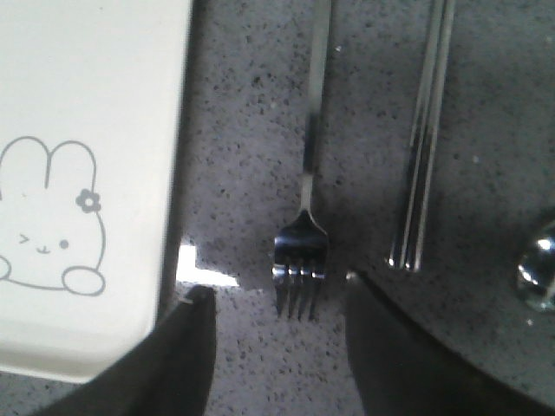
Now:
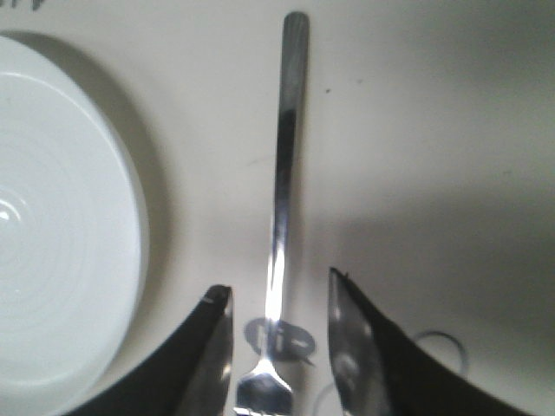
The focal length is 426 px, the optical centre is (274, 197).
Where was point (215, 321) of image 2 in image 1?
on the gripper
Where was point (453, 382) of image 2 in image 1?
on the gripper
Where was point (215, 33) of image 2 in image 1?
out of view
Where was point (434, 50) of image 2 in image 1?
out of view
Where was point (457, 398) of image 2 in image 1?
on the gripper
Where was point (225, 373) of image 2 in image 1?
on the gripper
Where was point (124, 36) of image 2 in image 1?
out of view
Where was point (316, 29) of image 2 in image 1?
out of view
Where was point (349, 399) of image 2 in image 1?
on the gripper
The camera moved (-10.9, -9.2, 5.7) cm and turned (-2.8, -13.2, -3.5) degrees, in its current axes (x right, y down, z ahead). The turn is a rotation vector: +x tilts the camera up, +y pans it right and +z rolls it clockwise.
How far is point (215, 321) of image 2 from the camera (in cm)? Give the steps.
Same point in image 1: it moves with the camera, so can't triangulate
Depth ≈ 9.1 cm
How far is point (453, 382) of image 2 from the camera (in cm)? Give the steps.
Same point in image 1: it moves with the camera, so can't triangulate
Depth ≈ 6.9 cm
